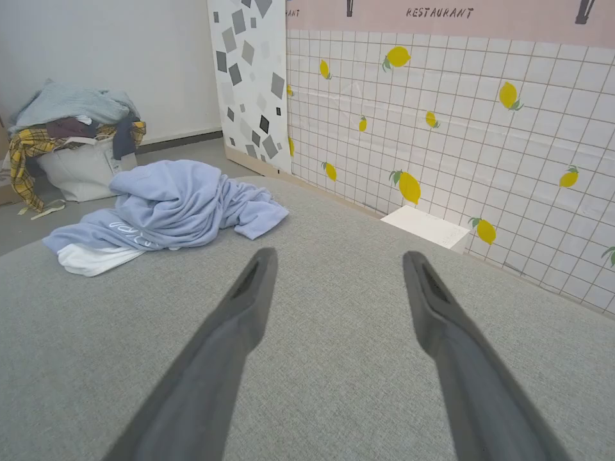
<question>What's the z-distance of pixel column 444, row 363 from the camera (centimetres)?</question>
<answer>Approx. 7.4 cm</answer>
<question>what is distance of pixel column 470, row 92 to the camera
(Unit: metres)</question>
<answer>Approx. 0.746 m</answer>
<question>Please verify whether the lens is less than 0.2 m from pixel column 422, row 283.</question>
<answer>Yep</answer>
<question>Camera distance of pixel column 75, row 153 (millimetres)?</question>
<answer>Approx. 1258 mm</answer>
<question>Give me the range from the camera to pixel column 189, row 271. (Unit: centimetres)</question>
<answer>Approx. 37.5 cm</answer>
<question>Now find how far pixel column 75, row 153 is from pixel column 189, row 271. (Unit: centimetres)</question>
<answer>Approx. 120.9 cm</answer>
